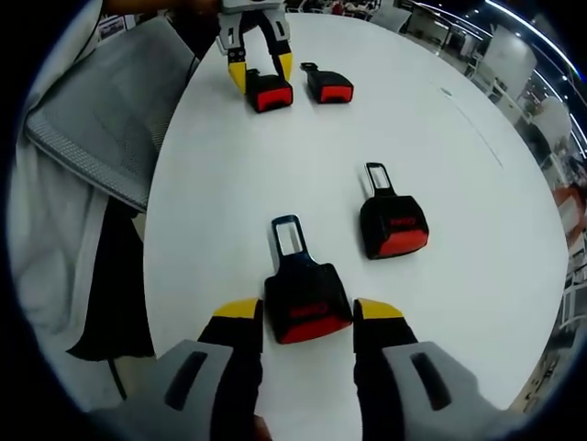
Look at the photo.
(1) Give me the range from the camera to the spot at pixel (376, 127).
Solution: 22.7 centimeters, roughly.
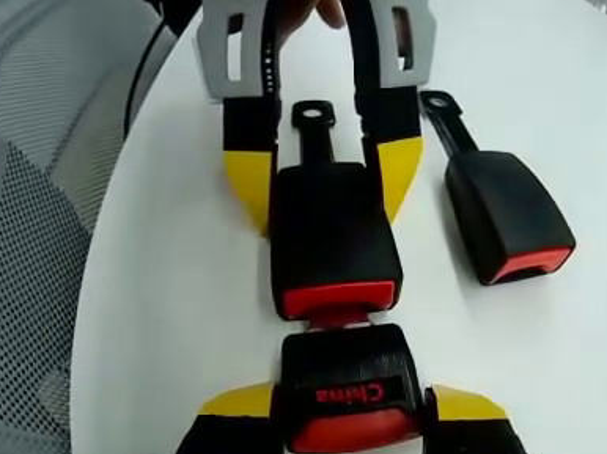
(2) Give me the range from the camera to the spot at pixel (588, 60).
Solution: 28.9 centimeters, roughly.
